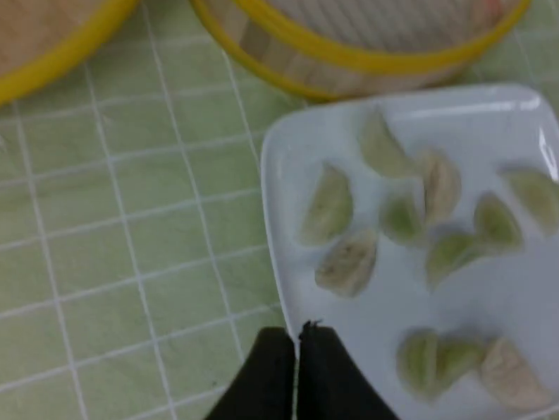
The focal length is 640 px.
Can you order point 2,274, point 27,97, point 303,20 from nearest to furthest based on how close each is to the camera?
point 2,274
point 27,97
point 303,20

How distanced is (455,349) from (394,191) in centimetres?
11.2

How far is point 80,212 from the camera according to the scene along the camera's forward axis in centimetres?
39.4

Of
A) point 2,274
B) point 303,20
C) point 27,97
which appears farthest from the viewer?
point 303,20

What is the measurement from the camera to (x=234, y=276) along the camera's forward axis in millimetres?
404

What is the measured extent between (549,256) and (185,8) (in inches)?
12.40

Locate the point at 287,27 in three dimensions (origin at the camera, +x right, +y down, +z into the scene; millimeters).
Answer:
(5, -112, 392)

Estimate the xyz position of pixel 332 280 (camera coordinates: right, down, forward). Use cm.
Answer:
(3.3, 4.4, 39.2)

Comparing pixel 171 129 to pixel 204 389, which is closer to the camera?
pixel 204 389

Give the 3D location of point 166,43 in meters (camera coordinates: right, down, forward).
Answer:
(-0.078, -0.115, 0.441)

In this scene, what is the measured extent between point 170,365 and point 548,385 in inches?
9.86

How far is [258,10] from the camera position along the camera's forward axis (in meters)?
0.396

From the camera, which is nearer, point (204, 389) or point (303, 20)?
point (204, 389)

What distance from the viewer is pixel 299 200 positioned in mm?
420

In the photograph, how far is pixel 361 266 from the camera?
0.405m

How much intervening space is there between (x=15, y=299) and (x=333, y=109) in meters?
0.232

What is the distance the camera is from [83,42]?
0.346 metres

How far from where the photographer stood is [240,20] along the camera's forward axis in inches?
16.22

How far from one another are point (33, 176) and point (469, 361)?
296 millimetres

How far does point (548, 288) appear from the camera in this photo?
451 millimetres

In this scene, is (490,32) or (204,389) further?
(490,32)

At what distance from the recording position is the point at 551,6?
53.3 centimetres

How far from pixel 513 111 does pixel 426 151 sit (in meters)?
0.081
